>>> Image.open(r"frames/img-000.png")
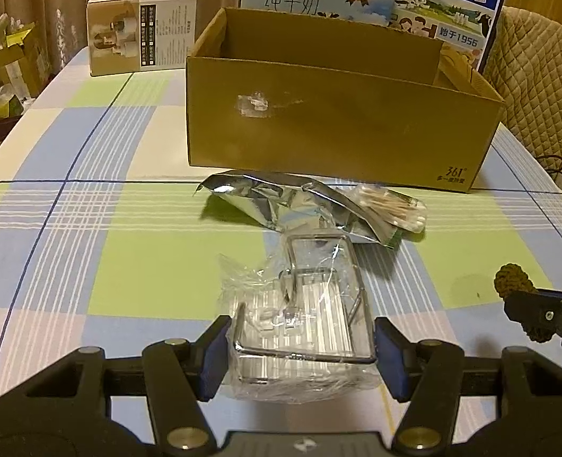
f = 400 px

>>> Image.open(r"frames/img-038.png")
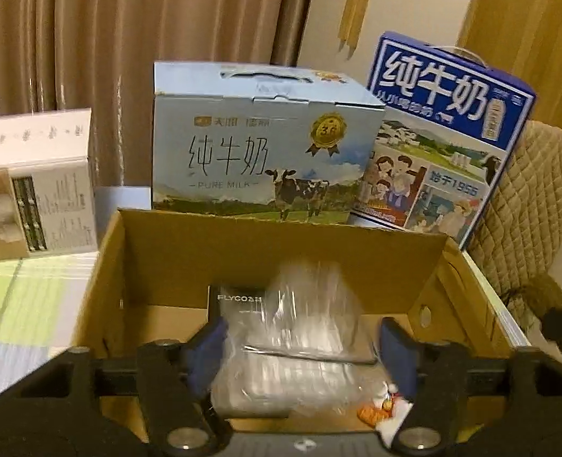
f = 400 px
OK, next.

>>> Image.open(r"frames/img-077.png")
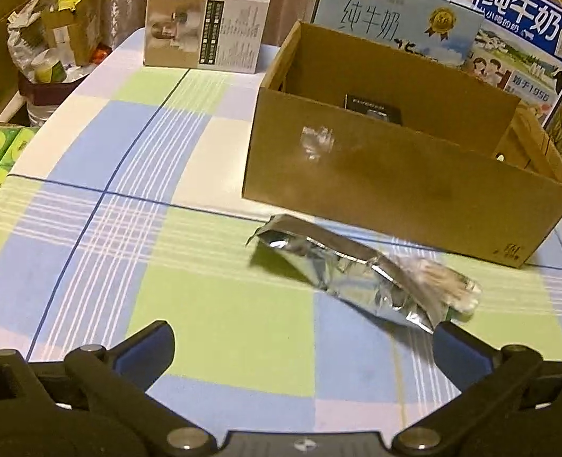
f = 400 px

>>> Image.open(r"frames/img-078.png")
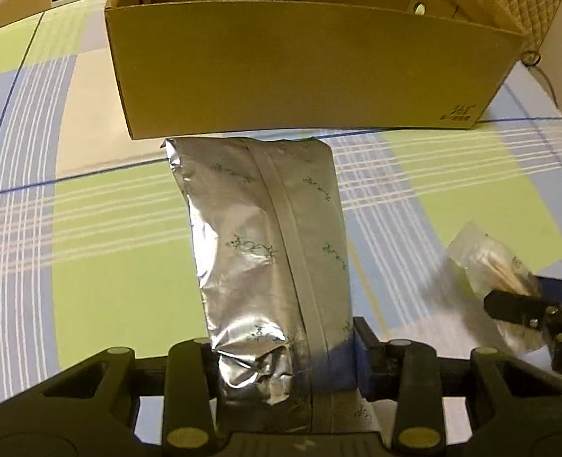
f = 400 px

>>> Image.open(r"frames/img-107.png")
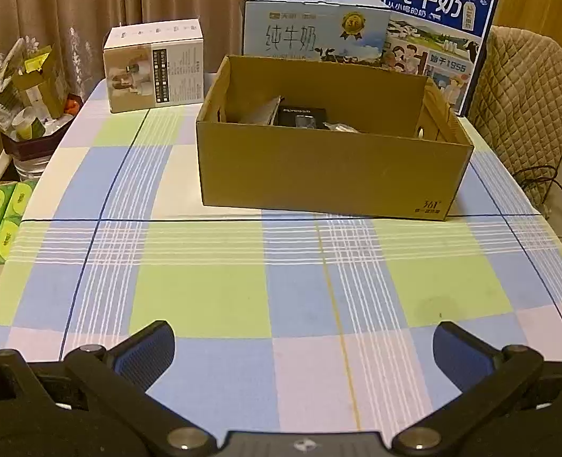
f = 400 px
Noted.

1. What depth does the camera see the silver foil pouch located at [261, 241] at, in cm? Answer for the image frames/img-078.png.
Roughly 12.2 cm.
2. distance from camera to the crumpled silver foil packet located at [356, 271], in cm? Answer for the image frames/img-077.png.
The camera is 31.3 cm from the crumpled silver foil packet located at [356, 271].
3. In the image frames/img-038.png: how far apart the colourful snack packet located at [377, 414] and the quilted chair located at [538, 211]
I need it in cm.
I'd say 65.2 cm.
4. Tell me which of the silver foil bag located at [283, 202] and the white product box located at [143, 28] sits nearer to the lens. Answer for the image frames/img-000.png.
That would be the silver foil bag.
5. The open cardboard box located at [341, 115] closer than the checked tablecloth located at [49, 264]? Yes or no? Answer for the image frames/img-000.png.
no
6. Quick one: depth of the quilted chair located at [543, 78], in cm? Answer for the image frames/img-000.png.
Looks like 76.1 cm.
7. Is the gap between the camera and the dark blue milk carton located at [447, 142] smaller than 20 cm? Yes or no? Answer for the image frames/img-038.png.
no
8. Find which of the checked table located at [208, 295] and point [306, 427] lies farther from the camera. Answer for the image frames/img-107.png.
The checked table located at [208, 295], it's more distant.
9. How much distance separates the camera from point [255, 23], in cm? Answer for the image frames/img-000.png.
Somewhere near 49.9 cm.
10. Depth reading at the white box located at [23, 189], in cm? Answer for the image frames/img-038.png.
36.1 cm or so.
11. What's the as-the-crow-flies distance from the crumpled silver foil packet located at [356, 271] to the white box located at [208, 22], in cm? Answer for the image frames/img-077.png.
I'd say 43.0 cm.
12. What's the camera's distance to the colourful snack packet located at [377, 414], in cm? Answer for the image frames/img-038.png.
Roughly 31.9 cm from the viewpoint.
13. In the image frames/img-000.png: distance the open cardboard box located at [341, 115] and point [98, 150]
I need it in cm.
It comes to 28.4 cm.
